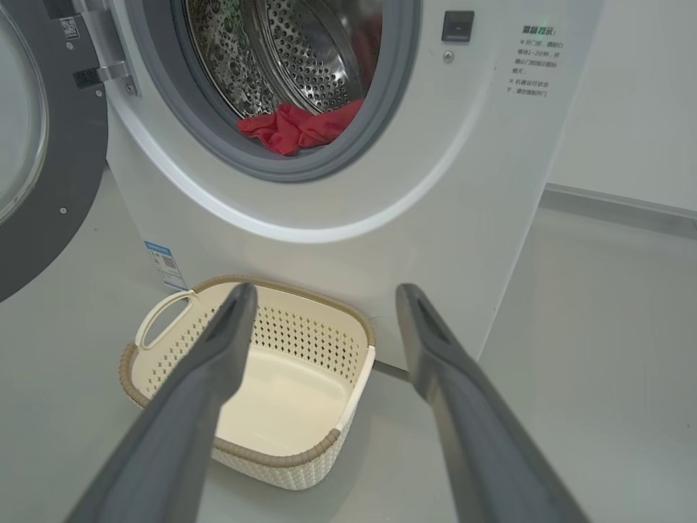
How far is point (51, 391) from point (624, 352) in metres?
0.97

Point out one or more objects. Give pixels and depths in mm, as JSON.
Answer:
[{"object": "steel drum", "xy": [298, 57], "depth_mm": 732}]

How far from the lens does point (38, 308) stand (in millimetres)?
663

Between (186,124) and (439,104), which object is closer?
(439,104)

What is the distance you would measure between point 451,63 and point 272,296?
368 millimetres

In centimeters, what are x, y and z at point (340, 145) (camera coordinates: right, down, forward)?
(-1.0, -12.5, 39.1)

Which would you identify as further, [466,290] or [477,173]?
[466,290]

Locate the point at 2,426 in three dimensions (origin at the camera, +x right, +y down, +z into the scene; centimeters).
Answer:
(-53.4, 25.3, 46.0)

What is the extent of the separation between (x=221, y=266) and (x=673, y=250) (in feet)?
3.33

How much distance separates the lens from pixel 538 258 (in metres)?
0.84

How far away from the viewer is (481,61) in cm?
30.9

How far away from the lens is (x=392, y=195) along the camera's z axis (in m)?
0.41

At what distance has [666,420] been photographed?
52.7 cm

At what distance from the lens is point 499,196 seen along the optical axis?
0.35 m

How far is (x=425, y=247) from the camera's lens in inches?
16.07

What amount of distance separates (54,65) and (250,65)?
0.41m

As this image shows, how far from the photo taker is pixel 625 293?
2.466 feet

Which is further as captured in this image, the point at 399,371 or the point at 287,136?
the point at 399,371
